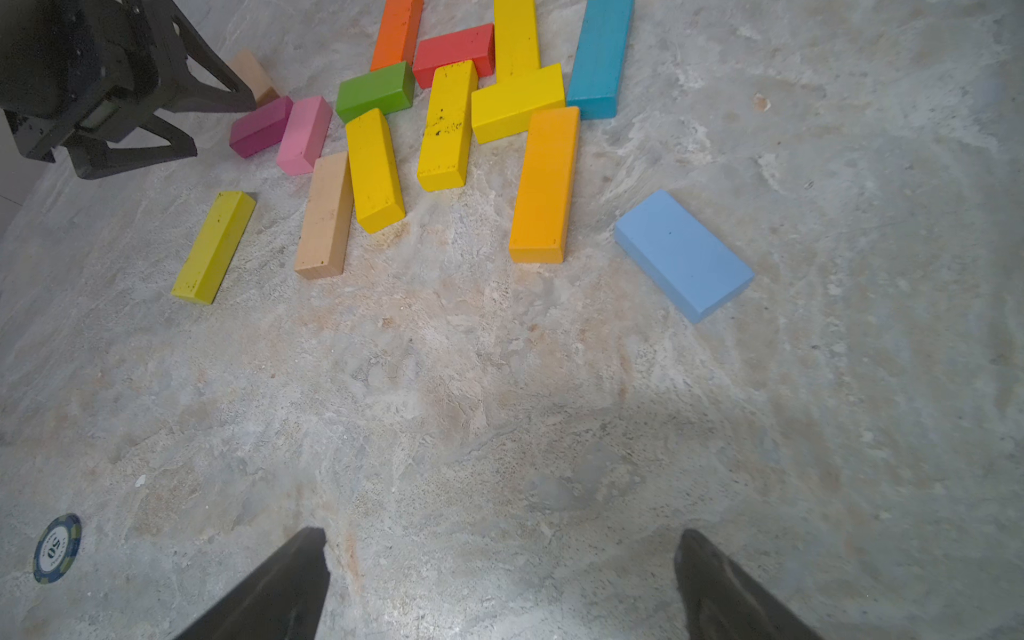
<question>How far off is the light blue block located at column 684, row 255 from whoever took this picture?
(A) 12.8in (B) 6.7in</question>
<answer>(B) 6.7in</answer>
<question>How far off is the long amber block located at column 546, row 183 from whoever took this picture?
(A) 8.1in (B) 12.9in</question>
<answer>(A) 8.1in</answer>
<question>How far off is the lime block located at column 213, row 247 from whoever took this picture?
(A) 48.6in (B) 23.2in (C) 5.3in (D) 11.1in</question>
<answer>(D) 11.1in</answer>
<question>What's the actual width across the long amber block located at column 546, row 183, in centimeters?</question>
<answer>3.0cm</answer>
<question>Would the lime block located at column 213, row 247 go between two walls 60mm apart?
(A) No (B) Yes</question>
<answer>(B) Yes</answer>
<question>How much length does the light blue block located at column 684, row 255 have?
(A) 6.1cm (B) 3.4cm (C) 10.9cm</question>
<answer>(A) 6.1cm</answer>
